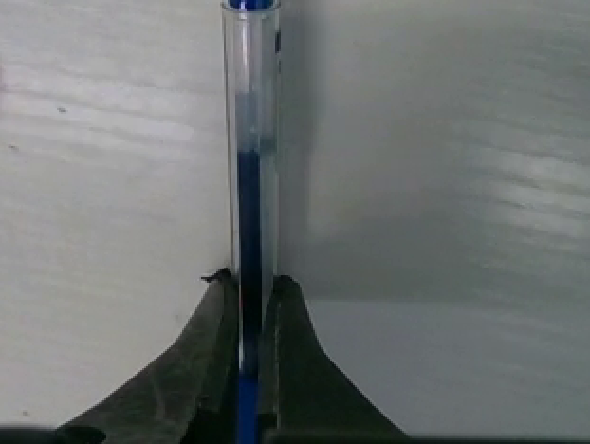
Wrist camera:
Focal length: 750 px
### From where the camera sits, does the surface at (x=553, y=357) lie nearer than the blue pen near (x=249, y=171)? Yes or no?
No.

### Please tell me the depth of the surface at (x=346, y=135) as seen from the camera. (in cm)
13.7 centimetres.

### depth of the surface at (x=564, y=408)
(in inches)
6.5 inches.

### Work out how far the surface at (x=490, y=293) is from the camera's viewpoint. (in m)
0.151 metres.

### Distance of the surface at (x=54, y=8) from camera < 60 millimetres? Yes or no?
No.

